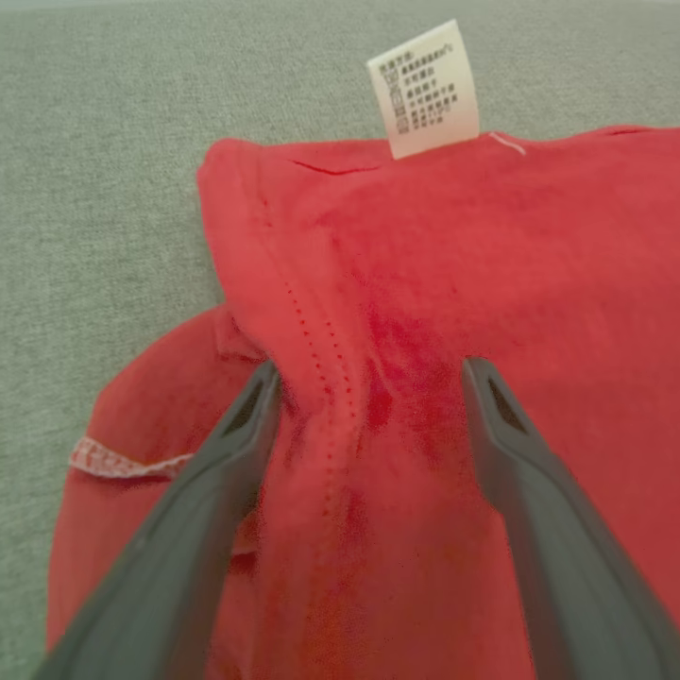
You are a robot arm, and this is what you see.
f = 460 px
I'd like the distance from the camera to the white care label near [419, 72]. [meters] 0.12
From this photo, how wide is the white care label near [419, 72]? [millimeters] 26
